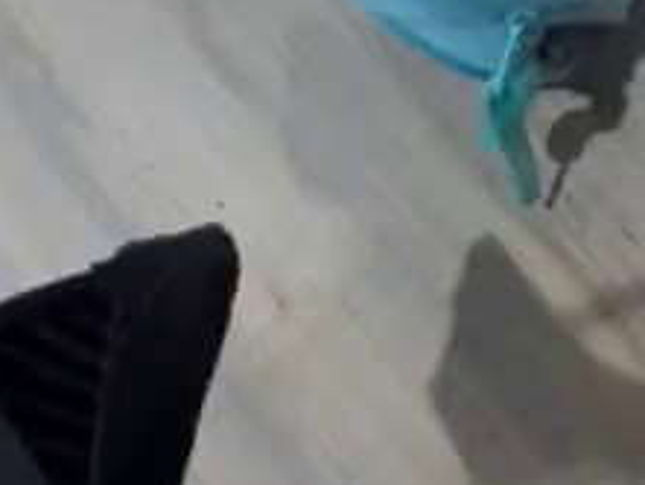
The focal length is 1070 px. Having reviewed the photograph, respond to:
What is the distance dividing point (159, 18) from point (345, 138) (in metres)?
0.080

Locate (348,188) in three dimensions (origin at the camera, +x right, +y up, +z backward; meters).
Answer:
(0.008, 0.016, -0.321)

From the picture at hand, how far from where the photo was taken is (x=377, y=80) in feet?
1.031

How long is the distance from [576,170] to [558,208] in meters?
0.012

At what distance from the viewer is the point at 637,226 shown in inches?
10.91

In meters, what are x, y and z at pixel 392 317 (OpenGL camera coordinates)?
(0.021, -0.022, -0.316)

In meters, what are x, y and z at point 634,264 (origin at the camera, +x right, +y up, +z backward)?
(0.083, -0.006, -0.278)

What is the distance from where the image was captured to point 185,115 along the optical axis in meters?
0.349

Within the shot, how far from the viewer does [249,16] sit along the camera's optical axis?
336mm

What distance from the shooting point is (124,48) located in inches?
14.18

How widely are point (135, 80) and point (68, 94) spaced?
28mm

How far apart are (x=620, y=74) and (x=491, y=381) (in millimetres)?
93

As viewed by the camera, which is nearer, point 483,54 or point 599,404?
point 483,54

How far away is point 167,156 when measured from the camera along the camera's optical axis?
0.353 metres

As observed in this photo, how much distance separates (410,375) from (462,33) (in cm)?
11.1

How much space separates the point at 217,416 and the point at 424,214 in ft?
0.315

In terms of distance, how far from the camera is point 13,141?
0.386 m

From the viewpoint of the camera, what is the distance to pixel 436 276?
12.12 inches

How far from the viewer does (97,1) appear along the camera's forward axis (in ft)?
1.198
